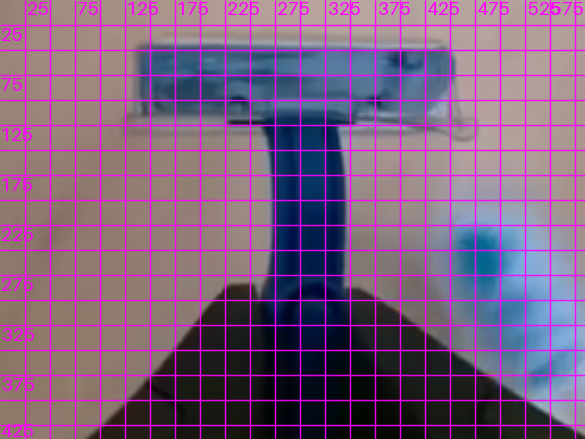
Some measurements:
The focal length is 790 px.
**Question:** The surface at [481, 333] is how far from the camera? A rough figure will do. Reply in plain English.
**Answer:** The estimated depth of the surface at [481, 333] from the camera is 136mm.

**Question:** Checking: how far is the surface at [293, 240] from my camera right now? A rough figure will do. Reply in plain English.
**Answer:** The camera depth at the surface at [293, 240] is 96mm.

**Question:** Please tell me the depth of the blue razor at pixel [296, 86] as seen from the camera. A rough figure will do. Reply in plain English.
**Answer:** The z-distance from the camera to the blue razor at pixel [296, 86] is 105mm.

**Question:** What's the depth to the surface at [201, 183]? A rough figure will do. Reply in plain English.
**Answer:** From where the picture was taken, the surface at [201, 183] is about 131mm away.

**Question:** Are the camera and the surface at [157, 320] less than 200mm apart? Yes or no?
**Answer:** yes

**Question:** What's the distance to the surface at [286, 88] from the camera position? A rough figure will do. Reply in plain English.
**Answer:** The depth of the surface at [286, 88] is 104mm.

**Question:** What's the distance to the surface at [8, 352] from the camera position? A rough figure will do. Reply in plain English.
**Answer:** The depth of the surface at [8, 352] is 121mm.

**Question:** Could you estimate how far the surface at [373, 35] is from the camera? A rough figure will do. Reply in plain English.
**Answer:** The distance from the camera to the surface at [373, 35] comes out to 141mm.

